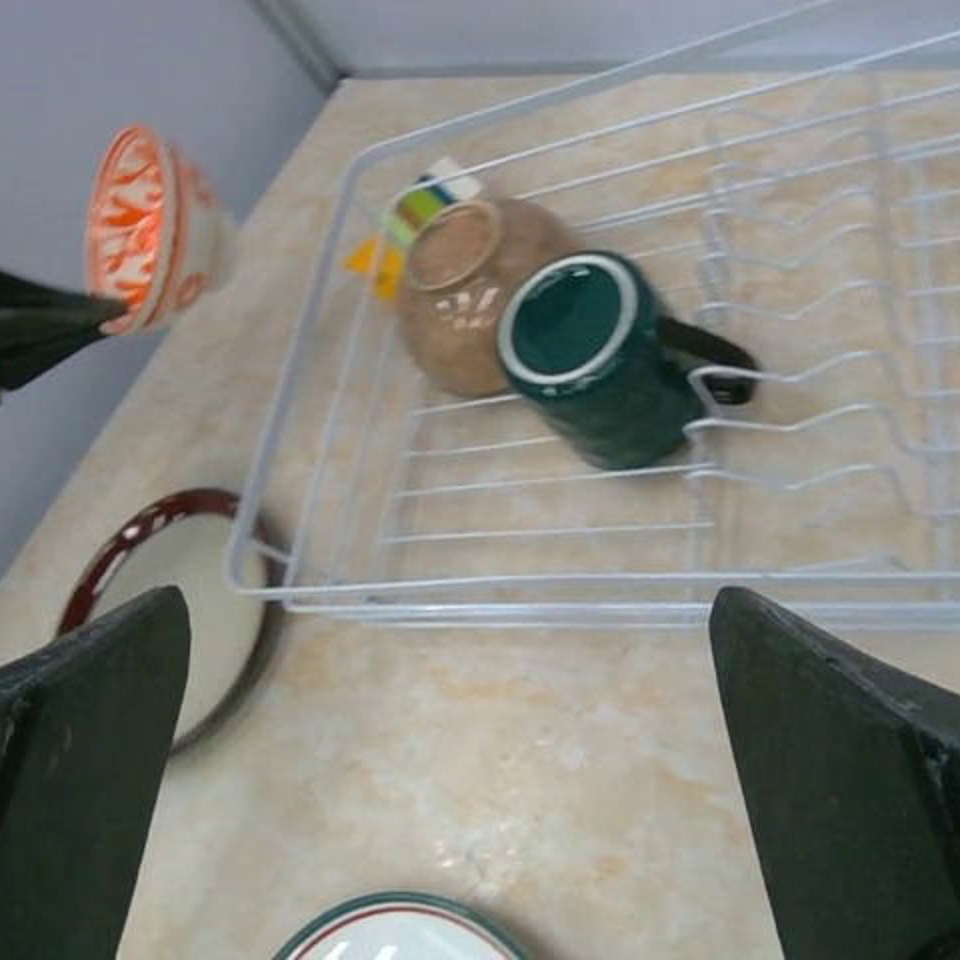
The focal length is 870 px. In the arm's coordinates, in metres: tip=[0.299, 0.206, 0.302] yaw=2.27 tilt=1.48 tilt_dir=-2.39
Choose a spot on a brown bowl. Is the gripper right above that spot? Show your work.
Brown bowl: pixel (489, 241)
Spot straight below the gripper: (774, 879)
Offset right in the image: about -0.077 m
Offset up in the image: about 0.327 m
Image right, in the arm's axes = (cos(yaw), sin(yaw)) = (cos(2.27), sin(2.27)) = (-0.644, 0.765)
Image up, in the arm's axes = (-sin(yaw), cos(yaw)) = (-0.765, -0.644)
Move = offset right * image right + offset up * image up = -0.077 * (-0.644, 0.765) + 0.327 * (-0.765, -0.644) = (-0.201, -0.269) m
Goal = tip + move = (0.299, 0.206) + (-0.201, -0.269) = (0.098, -0.063) m
Distance to move = sqrt((-0.201)^2 + (-0.269)^2) = 0.336 m
Lined up (within 0.02 m)? 0.336 >= 0.02, so no
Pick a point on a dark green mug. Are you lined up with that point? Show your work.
Dark green mug: pixel (601, 359)
Spot straight below the gripper: (774, 879)
Offset right in the image: about -0.015 m
Offset up in the image: about 0.200 m
Image right, in the arm's axes = (cos(yaw), sin(yaw)) = (cos(2.27), sin(2.27)) = (-0.644, 0.765)
Image up, in the arm's axes = (-sin(yaw), cos(yaw)) = (-0.765, -0.644)
Move = offset right * image right + offset up * image up = -0.015 * (-0.644, 0.765) + 0.200 * (-0.765, -0.644) = (-0.143, -0.140) m
Goal = tip + move = (0.299, 0.206) + (-0.143, -0.140) = (0.156, 0.066) m
Distance to move = sqrt((-0.143)^2 + (-0.140)^2) = 0.200 m
Lined up (within 0.02 m)? 0.200 >= 0.02, so no
